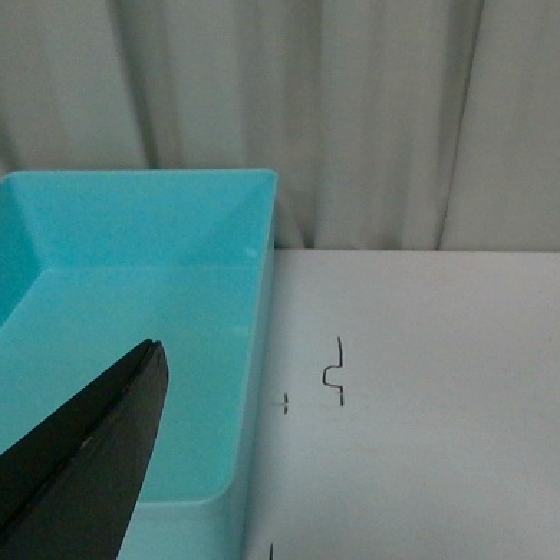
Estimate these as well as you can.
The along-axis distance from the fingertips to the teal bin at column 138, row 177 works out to 14.9 inches.
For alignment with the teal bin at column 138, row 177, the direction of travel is left.
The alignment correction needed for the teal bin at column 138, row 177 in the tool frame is 7.2 inches left and 5.8 inches down.
